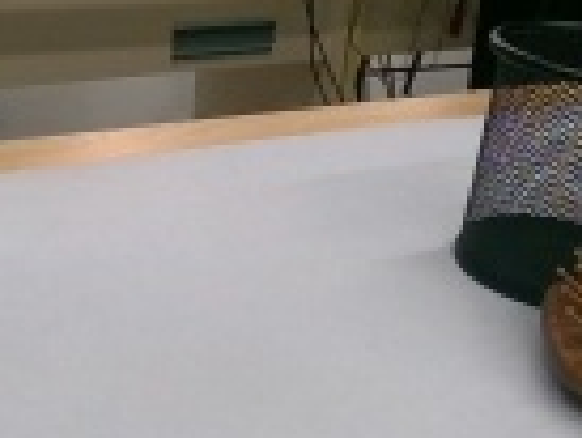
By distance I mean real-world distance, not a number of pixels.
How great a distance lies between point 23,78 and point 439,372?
4.386ft

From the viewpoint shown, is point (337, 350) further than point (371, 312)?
No

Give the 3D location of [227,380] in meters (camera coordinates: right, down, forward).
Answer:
(-0.023, 0.056, 0.319)

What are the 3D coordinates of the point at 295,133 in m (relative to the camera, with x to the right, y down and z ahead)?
(0.000, -0.056, 0.613)

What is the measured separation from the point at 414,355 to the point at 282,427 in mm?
71

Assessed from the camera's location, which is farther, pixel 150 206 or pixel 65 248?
pixel 150 206

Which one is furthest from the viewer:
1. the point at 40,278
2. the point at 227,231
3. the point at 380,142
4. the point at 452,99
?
the point at 452,99

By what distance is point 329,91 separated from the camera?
6.149ft

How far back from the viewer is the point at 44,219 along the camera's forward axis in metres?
0.416

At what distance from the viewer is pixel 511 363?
0.354 m

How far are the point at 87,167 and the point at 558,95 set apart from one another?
0.778 ft

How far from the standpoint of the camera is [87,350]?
0.325 metres

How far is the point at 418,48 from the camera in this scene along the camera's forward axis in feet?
6.383

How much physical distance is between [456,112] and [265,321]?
37.4 cm

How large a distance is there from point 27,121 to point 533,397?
6.747 ft

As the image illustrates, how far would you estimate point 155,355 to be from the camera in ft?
1.074

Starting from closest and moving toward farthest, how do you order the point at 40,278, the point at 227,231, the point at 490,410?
the point at 490,410 < the point at 40,278 < the point at 227,231

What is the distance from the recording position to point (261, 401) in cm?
31.2

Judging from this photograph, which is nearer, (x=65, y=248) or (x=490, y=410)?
(x=490, y=410)

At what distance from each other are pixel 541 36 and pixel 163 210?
0.608ft

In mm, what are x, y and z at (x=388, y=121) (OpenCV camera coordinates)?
(65, -68, 657)

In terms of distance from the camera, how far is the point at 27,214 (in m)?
0.420

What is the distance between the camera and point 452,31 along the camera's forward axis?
6.465 feet
